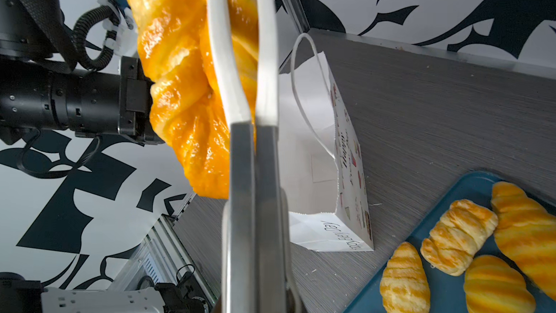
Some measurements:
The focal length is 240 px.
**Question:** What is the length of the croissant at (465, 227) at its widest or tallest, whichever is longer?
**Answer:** 4.3 inches

